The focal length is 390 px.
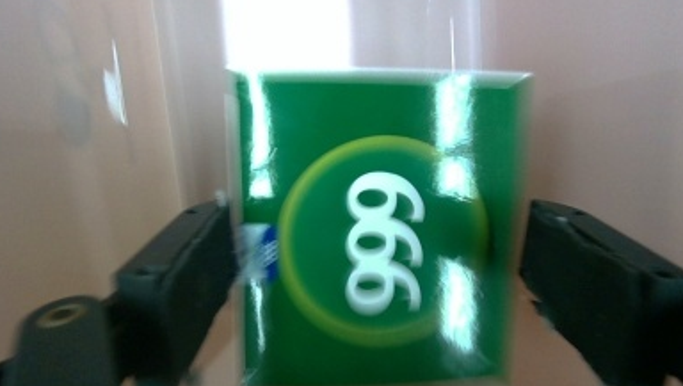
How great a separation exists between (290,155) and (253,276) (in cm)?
2.9

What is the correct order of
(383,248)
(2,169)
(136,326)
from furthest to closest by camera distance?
(2,169)
(383,248)
(136,326)

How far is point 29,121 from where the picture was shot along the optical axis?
17.2cm

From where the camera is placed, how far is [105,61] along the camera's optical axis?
17.1cm

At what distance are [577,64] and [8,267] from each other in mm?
283

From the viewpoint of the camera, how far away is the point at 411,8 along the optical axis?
0.571ft

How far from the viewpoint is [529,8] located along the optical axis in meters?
0.176

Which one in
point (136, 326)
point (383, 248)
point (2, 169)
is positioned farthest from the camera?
point (2, 169)

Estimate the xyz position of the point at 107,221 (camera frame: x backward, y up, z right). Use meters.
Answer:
(-0.181, -0.013, -0.110)

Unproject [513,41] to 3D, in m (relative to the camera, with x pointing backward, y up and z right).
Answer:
(-0.178, 0.070, 0.079)

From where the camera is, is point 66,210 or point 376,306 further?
point 66,210

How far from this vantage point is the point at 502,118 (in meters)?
0.084

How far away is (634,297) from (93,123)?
7.95 inches

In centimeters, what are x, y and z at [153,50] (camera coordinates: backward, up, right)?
(-17.2, 6.3, -8.4)

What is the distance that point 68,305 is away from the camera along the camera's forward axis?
64mm

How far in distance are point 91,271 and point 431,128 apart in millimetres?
179

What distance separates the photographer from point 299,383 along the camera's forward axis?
91 millimetres

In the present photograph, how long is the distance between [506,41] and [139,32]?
0.543ft

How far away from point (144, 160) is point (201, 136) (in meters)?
0.029

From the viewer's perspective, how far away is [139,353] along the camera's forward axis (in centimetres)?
6.7

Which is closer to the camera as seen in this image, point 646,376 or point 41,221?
point 646,376

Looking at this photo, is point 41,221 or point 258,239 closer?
point 258,239

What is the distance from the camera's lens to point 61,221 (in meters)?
0.180
